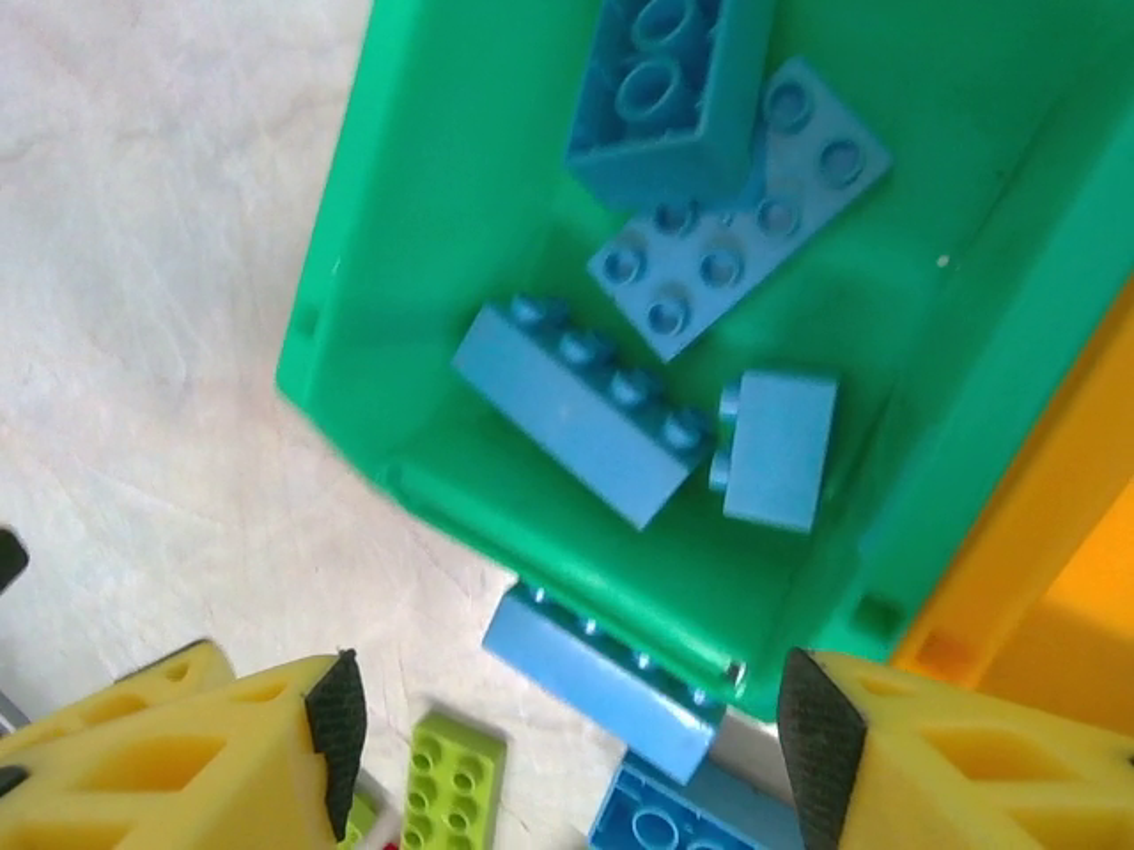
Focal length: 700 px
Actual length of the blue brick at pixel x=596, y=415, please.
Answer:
approximately 6.2cm
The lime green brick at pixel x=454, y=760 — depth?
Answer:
approximately 22.9cm
